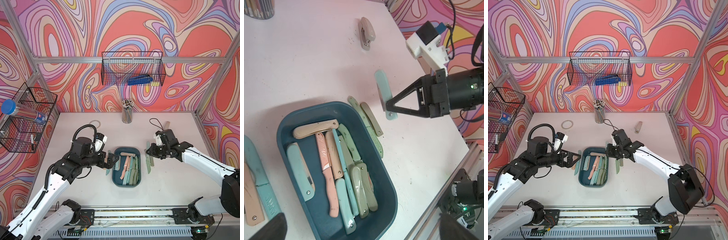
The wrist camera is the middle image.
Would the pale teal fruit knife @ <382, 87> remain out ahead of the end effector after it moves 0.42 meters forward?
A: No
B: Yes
A: No
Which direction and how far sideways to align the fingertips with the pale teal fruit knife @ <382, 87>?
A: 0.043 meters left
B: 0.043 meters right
B: 0.043 meters right
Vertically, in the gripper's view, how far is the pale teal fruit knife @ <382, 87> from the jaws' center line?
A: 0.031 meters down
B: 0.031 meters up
B: 0.031 meters up
